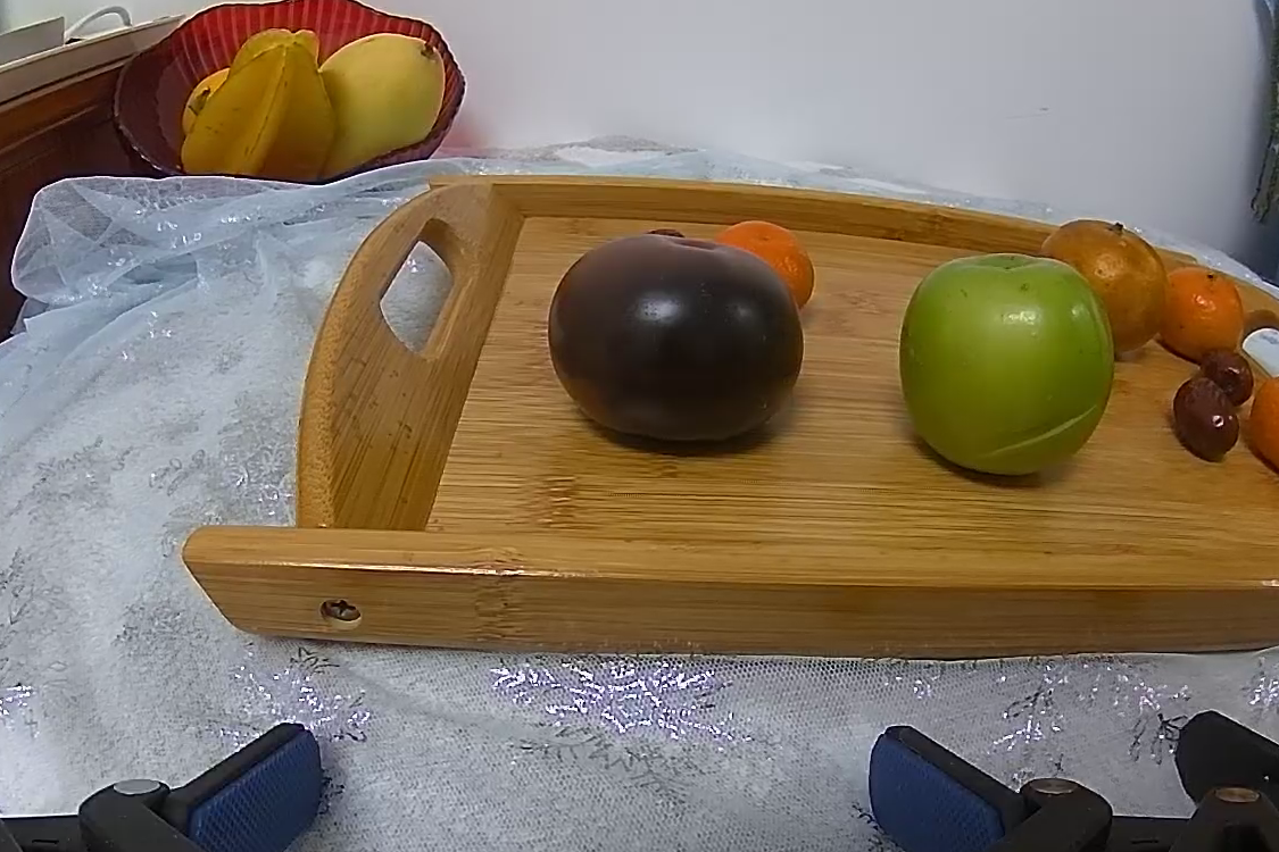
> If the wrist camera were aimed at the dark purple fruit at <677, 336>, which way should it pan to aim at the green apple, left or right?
right
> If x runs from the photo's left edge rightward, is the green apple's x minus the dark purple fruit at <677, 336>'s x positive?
yes
